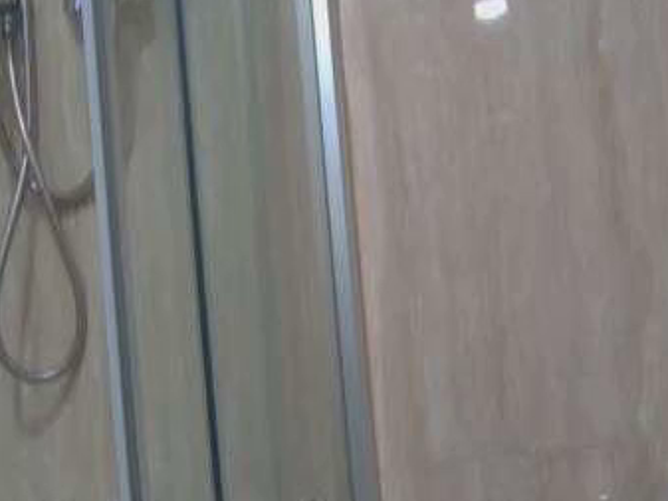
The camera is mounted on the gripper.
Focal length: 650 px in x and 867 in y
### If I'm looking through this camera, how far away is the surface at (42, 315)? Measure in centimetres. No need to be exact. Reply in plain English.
The surface at (42, 315) is at a depth of 105 cm.

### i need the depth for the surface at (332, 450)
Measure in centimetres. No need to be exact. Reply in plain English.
From the look of it, the surface at (332, 450) is 84 cm from the camera.

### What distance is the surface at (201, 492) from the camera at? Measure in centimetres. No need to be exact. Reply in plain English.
The camera sees the surface at (201, 492) at a depth of 51 cm.

